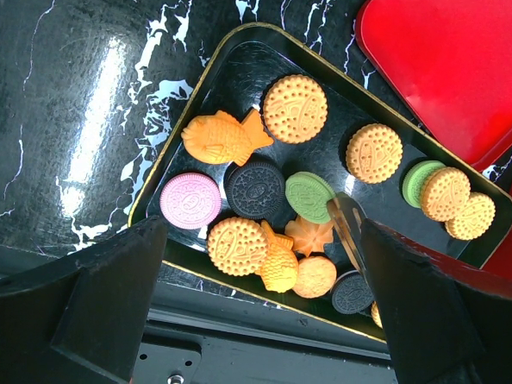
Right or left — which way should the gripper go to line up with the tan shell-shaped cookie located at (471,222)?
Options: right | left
right
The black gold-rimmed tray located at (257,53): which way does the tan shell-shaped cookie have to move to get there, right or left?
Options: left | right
left
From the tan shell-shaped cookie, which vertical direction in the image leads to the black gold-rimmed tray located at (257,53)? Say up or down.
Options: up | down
up
